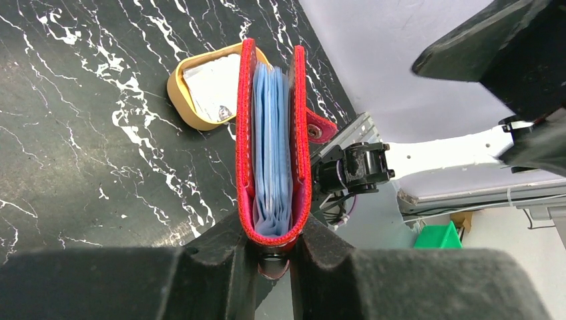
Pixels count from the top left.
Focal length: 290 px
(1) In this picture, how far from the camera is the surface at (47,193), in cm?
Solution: 30.0 centimetres.
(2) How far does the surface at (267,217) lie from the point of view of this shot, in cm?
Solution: 8.6 centimetres.
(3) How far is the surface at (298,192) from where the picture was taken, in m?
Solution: 0.091 metres.
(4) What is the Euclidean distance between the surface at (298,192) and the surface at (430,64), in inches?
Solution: 3.8 inches.
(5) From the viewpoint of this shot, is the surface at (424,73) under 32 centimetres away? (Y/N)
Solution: Y.
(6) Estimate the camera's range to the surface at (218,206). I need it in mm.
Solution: 430 millimetres.
